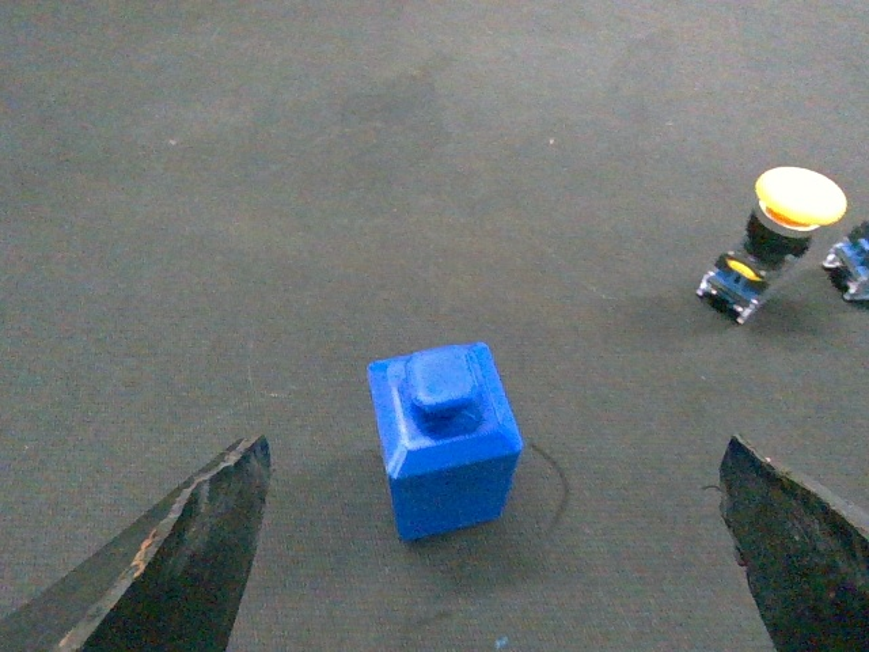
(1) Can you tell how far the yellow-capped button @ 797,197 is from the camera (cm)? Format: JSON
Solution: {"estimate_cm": 25.5}
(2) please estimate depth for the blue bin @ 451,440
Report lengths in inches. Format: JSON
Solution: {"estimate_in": 6.9}
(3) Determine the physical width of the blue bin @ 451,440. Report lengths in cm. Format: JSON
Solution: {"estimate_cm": 4.5}
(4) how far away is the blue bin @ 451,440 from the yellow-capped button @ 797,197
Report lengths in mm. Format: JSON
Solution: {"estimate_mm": 207}
